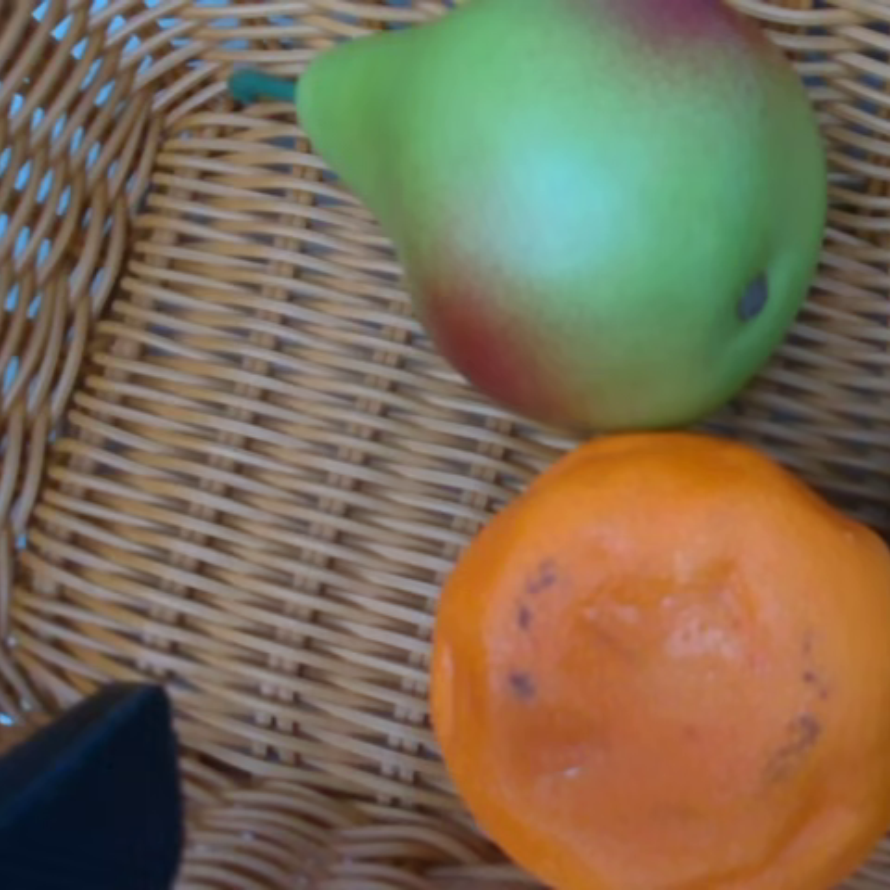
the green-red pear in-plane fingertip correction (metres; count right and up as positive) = (-0.01, +0.05)
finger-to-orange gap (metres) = 0.03
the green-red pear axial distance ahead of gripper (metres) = 0.05
